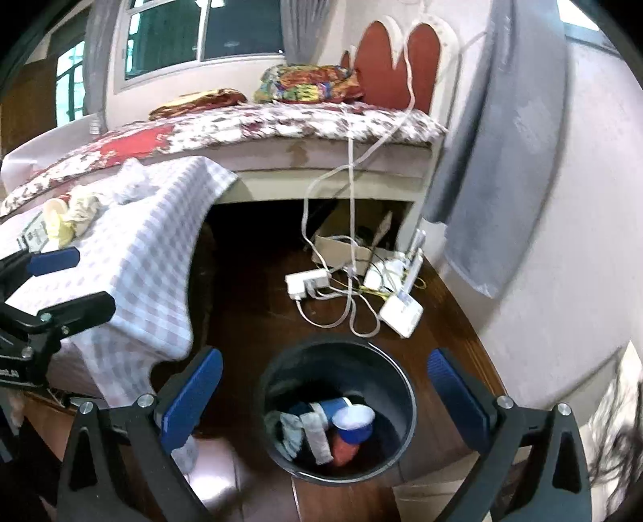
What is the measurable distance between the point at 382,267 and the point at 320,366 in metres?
0.523

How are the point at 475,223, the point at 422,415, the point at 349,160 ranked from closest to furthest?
the point at 475,223
the point at 422,415
the point at 349,160

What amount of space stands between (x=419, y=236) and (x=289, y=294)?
509mm

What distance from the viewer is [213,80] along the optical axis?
1435 millimetres

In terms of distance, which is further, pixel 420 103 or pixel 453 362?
pixel 420 103

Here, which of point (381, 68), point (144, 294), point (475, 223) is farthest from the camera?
point (381, 68)

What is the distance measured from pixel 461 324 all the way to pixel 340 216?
1.973ft

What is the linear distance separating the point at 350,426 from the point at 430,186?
2.559ft

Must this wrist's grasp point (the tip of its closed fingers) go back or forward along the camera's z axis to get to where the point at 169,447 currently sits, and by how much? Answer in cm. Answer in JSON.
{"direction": "back", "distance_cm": 7.7}

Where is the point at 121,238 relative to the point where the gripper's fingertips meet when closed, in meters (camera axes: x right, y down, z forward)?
(-0.263, -0.087, 0.106)

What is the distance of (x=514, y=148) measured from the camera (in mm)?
270

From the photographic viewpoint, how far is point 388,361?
0.370 metres

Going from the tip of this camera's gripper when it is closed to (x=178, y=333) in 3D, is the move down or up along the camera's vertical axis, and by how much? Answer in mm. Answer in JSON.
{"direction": "down", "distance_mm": 29}

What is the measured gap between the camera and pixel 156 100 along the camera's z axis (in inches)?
53.34

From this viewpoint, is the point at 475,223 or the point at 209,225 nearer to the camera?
the point at 475,223

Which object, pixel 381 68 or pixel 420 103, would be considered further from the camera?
pixel 381 68

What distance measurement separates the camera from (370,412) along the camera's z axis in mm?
431

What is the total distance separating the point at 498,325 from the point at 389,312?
32.6 centimetres

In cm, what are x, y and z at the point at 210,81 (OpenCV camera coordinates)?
(-96.7, -166.6, 143.4)

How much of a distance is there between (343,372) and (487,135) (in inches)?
21.23

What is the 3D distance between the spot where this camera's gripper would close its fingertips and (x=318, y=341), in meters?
0.274

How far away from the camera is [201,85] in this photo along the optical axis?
143.1 cm

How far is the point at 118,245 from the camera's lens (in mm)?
224

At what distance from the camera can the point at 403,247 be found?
0.968m

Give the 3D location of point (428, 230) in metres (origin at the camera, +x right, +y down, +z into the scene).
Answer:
(0.385, -0.173, 0.843)

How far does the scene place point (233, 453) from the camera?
16.49 inches

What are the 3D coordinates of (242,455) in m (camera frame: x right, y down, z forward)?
(-0.182, 0.395, 0.419)
